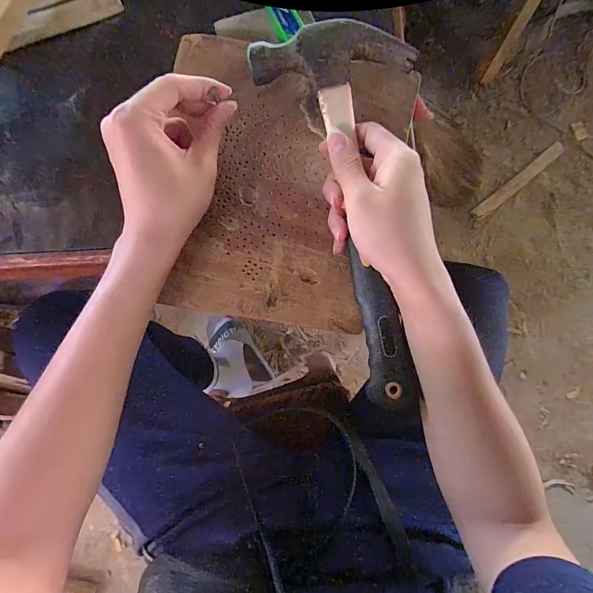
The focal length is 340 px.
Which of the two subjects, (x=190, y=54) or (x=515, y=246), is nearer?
(x=190, y=54)

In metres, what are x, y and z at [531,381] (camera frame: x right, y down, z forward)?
(0.716, 0.258, 1.040)

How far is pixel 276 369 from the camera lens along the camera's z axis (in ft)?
3.292

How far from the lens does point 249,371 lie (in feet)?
2.936

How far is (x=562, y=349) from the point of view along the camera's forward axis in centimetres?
105.6

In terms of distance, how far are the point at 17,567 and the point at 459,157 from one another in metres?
1.266

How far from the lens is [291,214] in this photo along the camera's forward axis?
1.038ft

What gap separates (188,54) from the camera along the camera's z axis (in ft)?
1.036

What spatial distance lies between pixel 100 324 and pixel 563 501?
1.365 m

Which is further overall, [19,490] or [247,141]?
[247,141]

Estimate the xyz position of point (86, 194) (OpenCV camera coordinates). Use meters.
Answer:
(-0.202, -0.099, 0.328)

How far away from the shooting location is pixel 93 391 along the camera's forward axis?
27.3 cm

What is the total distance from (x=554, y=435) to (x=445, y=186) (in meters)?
0.821

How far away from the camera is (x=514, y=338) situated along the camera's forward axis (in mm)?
1029

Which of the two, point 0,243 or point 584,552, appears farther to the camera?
point 584,552

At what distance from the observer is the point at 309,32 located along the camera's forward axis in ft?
0.870

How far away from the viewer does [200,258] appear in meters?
0.306

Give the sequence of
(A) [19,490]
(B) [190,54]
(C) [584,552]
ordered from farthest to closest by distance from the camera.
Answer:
(C) [584,552] > (B) [190,54] > (A) [19,490]

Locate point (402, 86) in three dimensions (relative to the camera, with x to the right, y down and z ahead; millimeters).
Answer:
(96, -192, 311)

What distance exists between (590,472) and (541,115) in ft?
3.691

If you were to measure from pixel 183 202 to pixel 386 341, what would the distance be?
0.206 meters

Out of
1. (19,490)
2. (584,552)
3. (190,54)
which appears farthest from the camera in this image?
(584,552)
